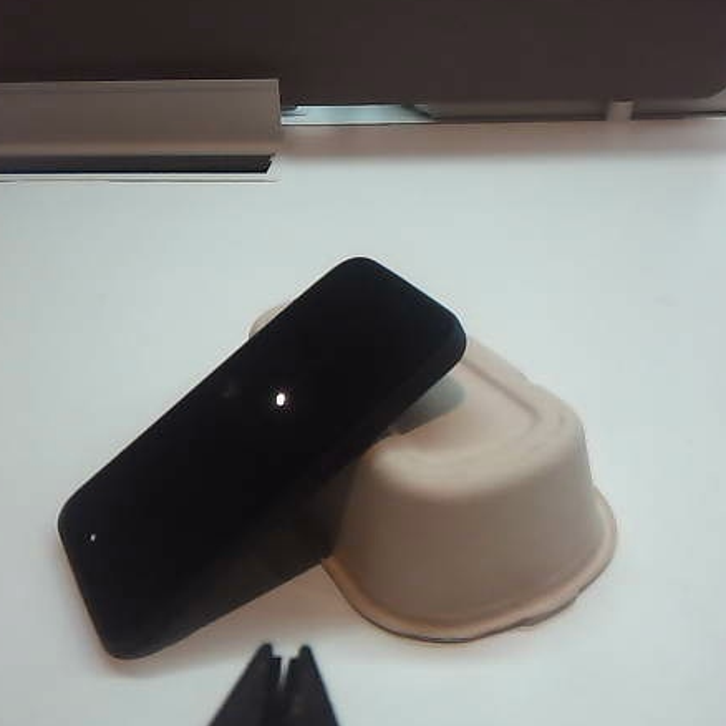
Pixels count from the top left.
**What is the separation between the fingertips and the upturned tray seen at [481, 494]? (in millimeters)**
About 153 millimeters

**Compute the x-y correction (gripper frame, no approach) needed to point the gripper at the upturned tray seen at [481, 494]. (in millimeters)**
Right by 46 millimeters; down by 75 millimeters

